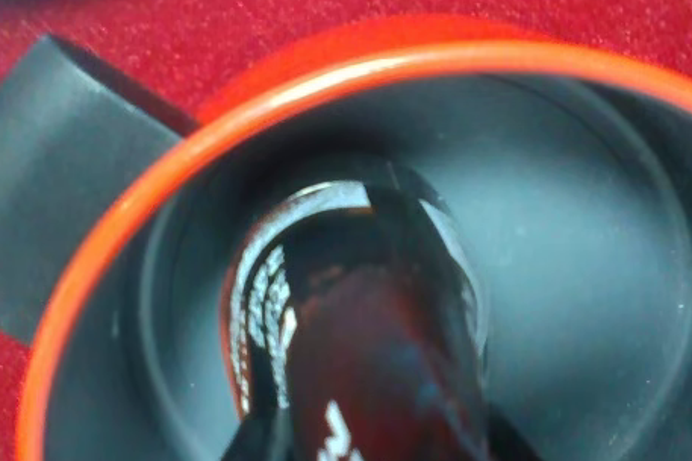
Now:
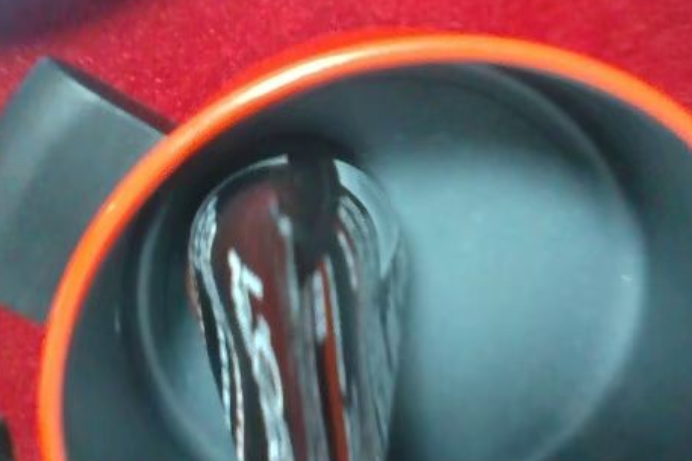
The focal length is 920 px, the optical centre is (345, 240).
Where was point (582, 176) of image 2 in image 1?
[640, 191]
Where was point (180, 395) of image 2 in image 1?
[179, 398]
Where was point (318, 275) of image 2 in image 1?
moved
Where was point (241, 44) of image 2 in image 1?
[272, 22]
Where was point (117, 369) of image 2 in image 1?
[114, 375]
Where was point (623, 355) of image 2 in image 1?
[667, 388]
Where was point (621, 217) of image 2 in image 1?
[679, 239]
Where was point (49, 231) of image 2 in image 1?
[41, 236]
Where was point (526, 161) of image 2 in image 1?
[579, 171]
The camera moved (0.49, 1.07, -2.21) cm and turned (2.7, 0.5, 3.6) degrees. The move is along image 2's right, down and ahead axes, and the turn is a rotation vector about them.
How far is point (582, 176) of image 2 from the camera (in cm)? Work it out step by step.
In image 1: (640, 191)
Lens distortion: small
With the camera's turn undone = (640, 191) rotated by (-2.7, -0.5, -3.6) degrees = (628, 216)
Disparity in x = 628 − 582 = 46 px
Pixels from centre = 628 − 345 = 283 px
Depth = (focal length × move right − pixels from centre × move ahead) / disparity = (920 × 0.49 − 283 × (-2.21)) / 46 = (450.8 − (-625.43)) / 46 = 1076.23 / 46 = 23.4 cm
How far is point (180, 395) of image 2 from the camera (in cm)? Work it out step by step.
In image 1: (179, 398)
Lens distortion: small
With the camera's turn undone = (179, 398) rotated by (-2.7, -0.5, -3.6) degrees = (181, 454)
Disparity in y = 454 − 395 = 59 px
Pixels from centre = 454 − 240 = 214 px
Depth = (focal length × move down − pixels from centre × move ahead) / disparity = (920 × 1.07 − 214 × (-2.21)) / 59 = (984.4 − (-472.94)) / 59 = 1457.34 / 59 = 24.7 cm
